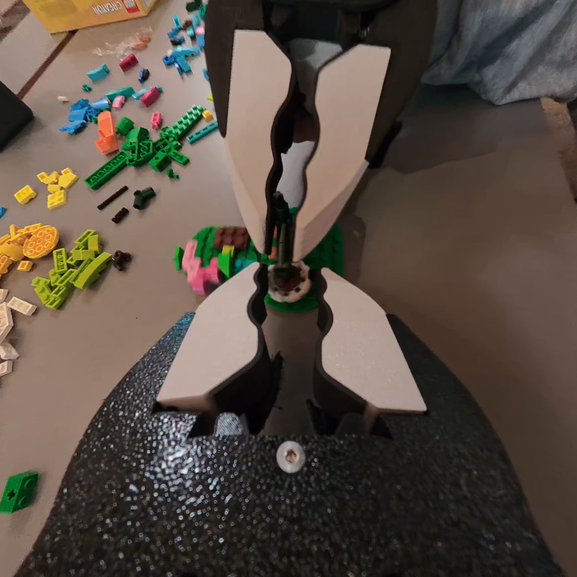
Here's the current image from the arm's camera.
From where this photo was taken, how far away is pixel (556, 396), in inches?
It's 4.6 in away.

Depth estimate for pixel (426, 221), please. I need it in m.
I'd estimate 0.162 m.

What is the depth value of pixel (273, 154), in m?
The camera is 0.108 m from pixel (273, 154).

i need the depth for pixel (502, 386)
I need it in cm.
Pixel (502, 386) sits about 12.1 cm away.

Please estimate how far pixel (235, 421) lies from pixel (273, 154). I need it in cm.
About 10.4 cm apart.

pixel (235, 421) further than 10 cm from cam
No

